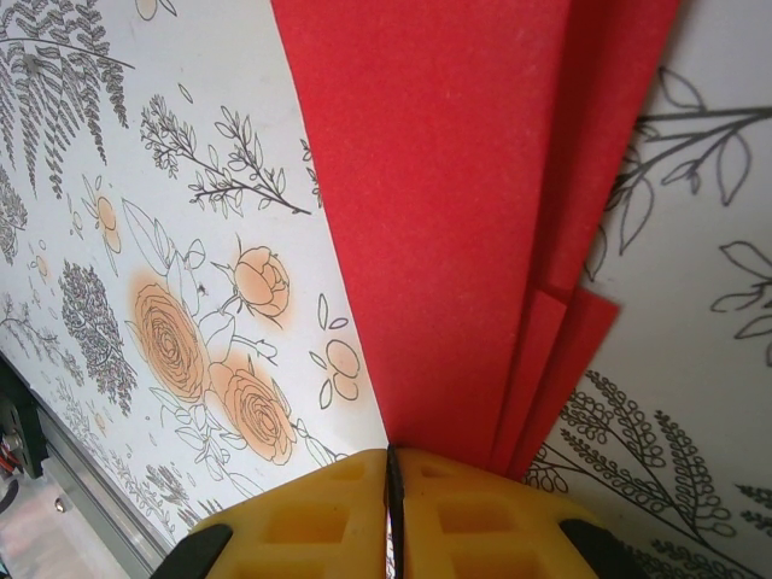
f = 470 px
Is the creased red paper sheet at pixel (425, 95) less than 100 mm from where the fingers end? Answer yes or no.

Yes.

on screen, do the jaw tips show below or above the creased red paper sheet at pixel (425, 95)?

Below.

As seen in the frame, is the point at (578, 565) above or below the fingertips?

Below.

